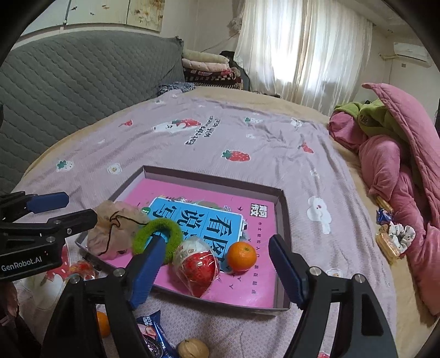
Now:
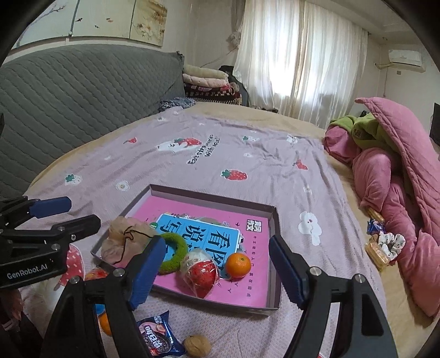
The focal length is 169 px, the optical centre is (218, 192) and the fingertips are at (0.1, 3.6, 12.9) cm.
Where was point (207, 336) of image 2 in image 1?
[205, 340]
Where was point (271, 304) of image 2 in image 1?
[279, 304]
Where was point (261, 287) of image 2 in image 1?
[268, 282]
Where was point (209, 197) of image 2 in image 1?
[208, 179]
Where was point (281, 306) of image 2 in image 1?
[291, 305]
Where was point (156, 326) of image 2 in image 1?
[145, 328]
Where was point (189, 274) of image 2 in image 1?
[183, 268]
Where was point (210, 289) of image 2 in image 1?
[208, 286]
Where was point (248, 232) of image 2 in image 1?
[252, 218]
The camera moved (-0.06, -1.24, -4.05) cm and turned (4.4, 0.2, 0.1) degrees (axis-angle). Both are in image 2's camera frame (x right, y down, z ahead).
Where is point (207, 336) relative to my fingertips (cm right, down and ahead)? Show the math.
Same point in image 1: (205, 340)
Lens distortion: significant, but it mostly cancels in the depth
Corrected for the turn = (205, 340) rotated by (-4.4, -0.2, -0.1) degrees = (204, 365)
Disparity in y = 365 − 336 = 29 px
Pixels from centre = 365 − 192 = 173 px
Depth = (focal length × move down − pixels from centre × move ahead) ÷ disparity = (169 × (-1.24) − 173 × (-4.05)) ÷ 29 = (-209.56 − (-700.65)) ÷ 29 = 491.09 ÷ 29 = 16.9 cm
Right of the camera ≈ -1.6 cm
Down from the camera ≈ 19.8 cm
Offset = (right, down, depth) − fingertips = (-1.6, 19.8, 16.9) − (0.1, 3.6, 12.9) = (-1.7, 16.2, 4.0) cm
If I closed now, would that point be between the fingertips? no
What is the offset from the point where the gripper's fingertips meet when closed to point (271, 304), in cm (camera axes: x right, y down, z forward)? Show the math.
Same point in image 1: (279, 304)
Lens distortion: too large to triangulate
Depth by eye ≈ 19.5 cm
Right of the camera ≈ 7.6 cm
Down from the camera ≈ 16.1 cm
Offset = (right, down, depth) − fingertips = (7.6, 16.1, 19.5) − (0.1, 3.6, 12.9) = (7.5, 12.5, 6.6) cm
If I closed now, would that point be between the fingertips? no
